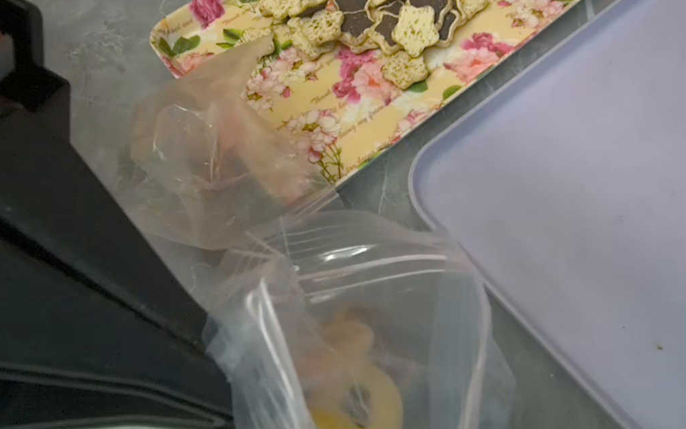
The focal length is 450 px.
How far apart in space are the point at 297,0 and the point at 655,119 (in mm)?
252

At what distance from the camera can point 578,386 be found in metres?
0.21

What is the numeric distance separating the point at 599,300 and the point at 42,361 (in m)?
0.23

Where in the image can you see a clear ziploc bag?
(380,274)

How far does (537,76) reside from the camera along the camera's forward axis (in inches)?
11.60

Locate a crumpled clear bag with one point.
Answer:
(211, 141)

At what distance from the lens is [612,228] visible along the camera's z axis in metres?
0.24

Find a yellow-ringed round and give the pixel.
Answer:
(358,422)

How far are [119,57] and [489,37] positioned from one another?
291 millimetres

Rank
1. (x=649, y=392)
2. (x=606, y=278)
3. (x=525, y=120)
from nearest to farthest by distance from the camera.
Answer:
(x=649, y=392) < (x=606, y=278) < (x=525, y=120)

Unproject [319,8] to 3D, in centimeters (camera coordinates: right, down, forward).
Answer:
(-1.7, -13.8, 32.9)

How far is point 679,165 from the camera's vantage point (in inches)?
10.05

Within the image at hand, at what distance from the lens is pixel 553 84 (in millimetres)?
294

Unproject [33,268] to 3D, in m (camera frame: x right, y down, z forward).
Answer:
(-0.056, 0.009, 0.081)

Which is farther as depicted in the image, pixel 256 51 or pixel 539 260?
pixel 256 51

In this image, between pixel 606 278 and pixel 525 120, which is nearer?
pixel 606 278

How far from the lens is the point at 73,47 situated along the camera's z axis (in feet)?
1.27

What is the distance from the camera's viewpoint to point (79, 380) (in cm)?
8.6

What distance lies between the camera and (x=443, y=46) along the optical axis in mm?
318

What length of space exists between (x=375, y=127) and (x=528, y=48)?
123 mm
